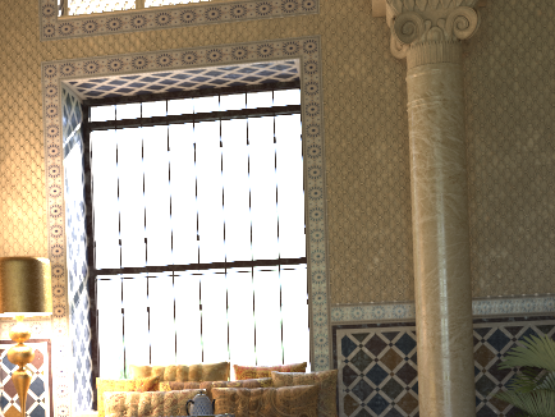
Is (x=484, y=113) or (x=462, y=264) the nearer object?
(x=462, y=264)

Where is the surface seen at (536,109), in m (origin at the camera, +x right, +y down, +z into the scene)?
(2.78, -1.03, 12.94)

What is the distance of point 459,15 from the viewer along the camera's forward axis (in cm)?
1219

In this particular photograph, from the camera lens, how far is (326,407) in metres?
12.2

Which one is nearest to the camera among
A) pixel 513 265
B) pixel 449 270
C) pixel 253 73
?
pixel 449 270

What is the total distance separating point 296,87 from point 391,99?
5.16 feet

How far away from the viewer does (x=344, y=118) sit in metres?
13.1

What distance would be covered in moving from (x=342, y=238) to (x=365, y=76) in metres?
1.83

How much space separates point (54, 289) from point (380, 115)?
423 cm

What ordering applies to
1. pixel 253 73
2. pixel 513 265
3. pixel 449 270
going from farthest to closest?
1. pixel 253 73
2. pixel 513 265
3. pixel 449 270

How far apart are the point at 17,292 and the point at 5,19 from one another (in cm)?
355

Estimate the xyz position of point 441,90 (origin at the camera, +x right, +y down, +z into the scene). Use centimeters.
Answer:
(166, -118, 1214)

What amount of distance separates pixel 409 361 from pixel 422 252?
1410mm

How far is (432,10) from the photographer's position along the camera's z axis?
12.2 metres

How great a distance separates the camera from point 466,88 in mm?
13046

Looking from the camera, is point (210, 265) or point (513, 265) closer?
point (513, 265)

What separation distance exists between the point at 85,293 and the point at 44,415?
5.52ft

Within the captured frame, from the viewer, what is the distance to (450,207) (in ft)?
39.3

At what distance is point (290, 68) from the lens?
44.9 feet

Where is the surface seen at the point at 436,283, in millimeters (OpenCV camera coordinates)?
(1624, 779, 11864)

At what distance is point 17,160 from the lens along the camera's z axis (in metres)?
13.5

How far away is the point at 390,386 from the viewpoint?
1267 cm

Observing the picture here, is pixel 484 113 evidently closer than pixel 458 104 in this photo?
No
